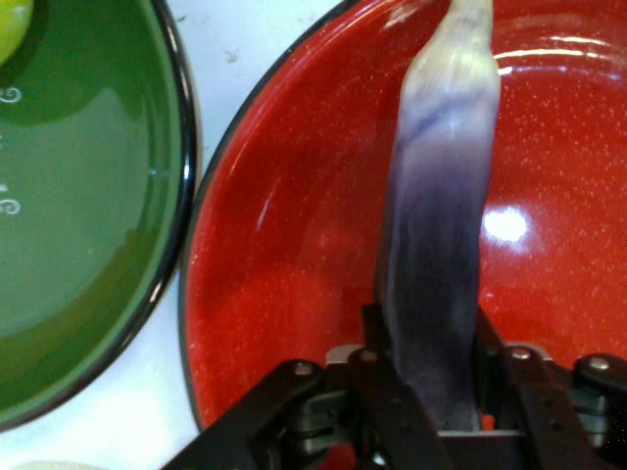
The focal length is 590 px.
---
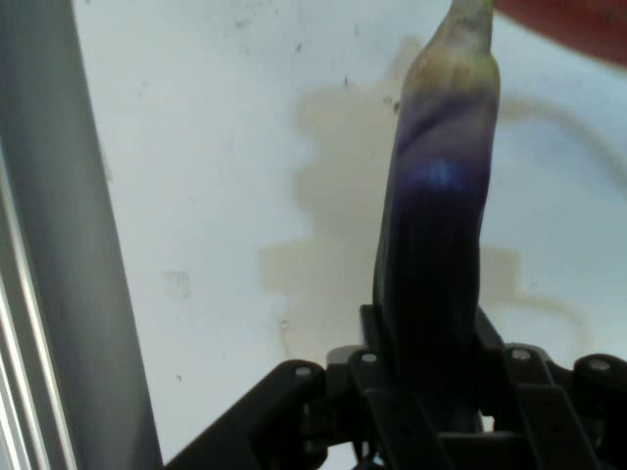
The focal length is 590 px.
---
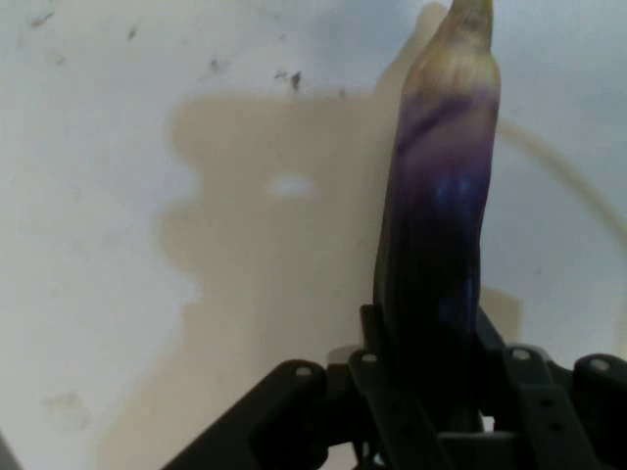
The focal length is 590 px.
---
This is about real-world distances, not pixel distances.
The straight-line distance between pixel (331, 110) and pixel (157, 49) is 70mm.
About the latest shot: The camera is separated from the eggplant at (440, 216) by 150mm.
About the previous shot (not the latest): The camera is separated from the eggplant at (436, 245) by 151mm.
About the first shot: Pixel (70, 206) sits 241mm from the camera.
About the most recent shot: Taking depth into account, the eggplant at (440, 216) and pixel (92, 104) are 153mm apart.
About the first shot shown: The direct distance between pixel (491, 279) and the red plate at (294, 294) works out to 75mm.
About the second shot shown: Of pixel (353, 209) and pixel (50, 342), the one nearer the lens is pixel (353, 209).
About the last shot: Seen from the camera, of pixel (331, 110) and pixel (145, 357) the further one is pixel (145, 357).
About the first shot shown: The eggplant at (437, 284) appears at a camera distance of 158mm.
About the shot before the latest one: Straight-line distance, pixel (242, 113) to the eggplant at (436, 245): 222mm.
